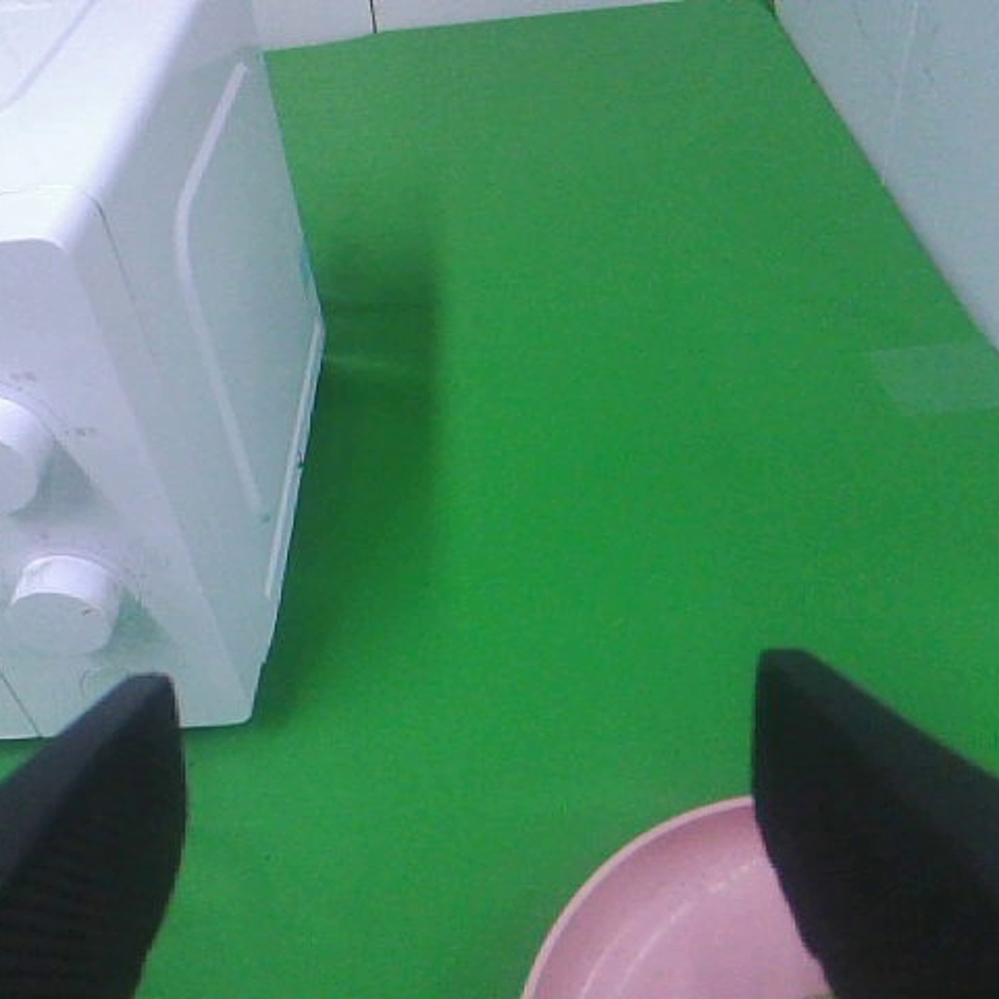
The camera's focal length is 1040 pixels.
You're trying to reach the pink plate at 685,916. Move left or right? Going by the photo, right.
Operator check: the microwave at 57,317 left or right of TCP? From what I can see, left.
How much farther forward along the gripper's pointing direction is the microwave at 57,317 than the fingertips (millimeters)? About 176 mm.
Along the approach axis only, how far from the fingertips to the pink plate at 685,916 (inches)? Roughly 6 in ahead of the tips.
